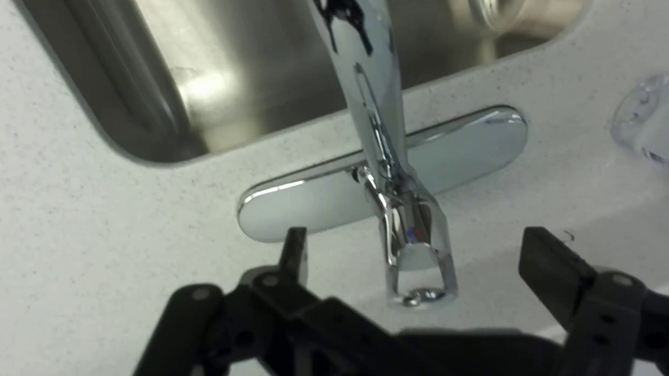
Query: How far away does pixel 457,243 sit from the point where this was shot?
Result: about 40.6 cm
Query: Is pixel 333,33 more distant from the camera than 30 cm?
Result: no
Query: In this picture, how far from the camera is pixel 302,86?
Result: about 43.0 cm
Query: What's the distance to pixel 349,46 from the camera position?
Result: about 14.9 cm
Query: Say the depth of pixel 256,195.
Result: about 31.7 cm
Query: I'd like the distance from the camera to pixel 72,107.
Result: about 26.1 cm
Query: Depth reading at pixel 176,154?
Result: about 33.7 cm
